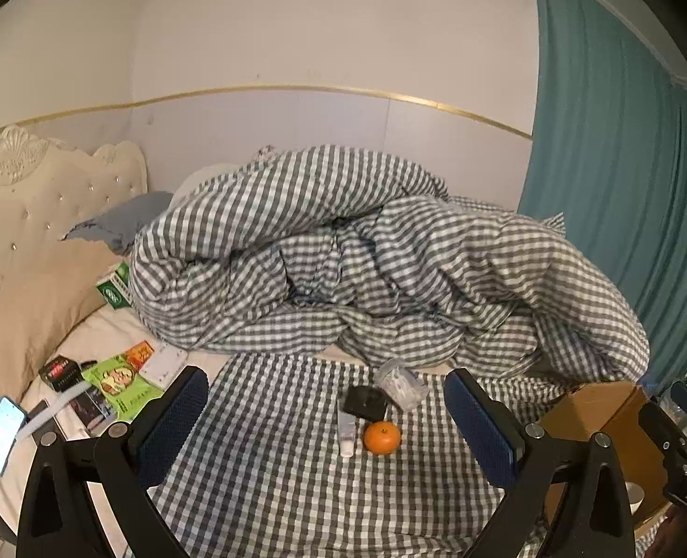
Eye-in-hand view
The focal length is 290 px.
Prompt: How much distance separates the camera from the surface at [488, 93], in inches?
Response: about 38.8 in

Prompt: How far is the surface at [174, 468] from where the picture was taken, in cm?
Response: about 28.9 cm

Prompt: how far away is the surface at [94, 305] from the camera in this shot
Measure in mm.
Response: about 531 mm

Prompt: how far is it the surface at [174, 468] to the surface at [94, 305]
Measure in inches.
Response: about 20.1 in

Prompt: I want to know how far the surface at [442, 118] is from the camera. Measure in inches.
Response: about 42.5 in

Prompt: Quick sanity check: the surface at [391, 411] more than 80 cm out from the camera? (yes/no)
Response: no

